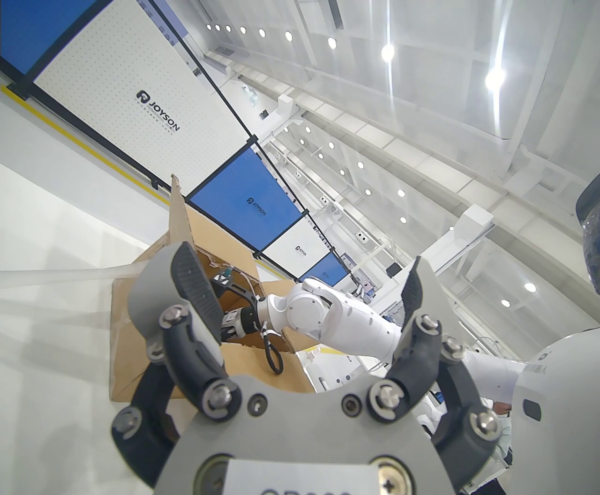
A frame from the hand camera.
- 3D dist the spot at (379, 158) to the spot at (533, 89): 3664 millimeters
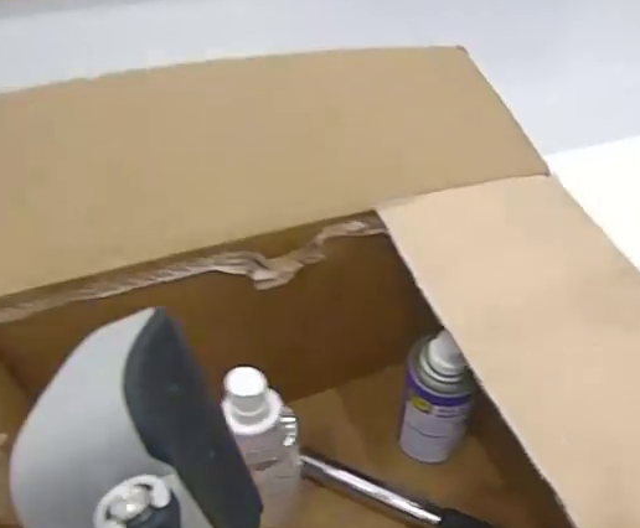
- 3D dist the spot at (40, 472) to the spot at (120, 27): 2115 millimeters
